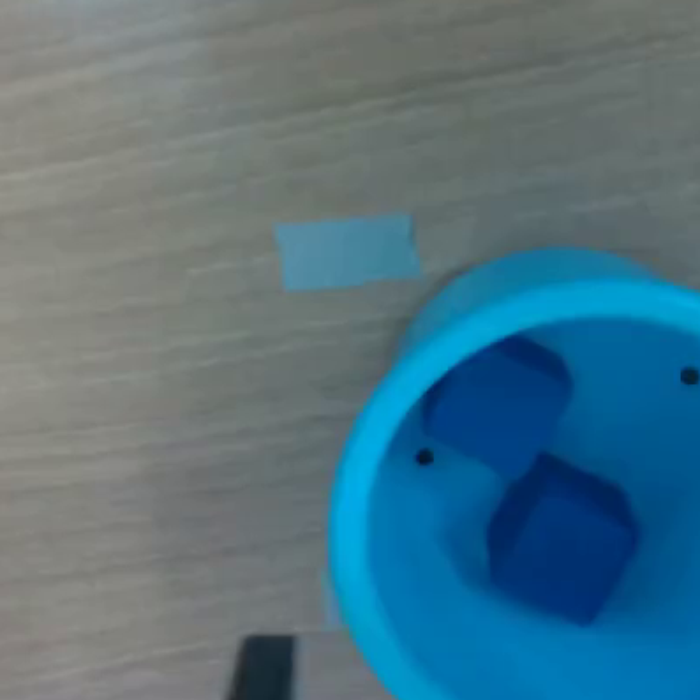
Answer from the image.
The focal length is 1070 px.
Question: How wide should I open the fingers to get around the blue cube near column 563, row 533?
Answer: Roughly 33 mm.

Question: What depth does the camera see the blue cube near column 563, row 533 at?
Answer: Roughly 242 mm.

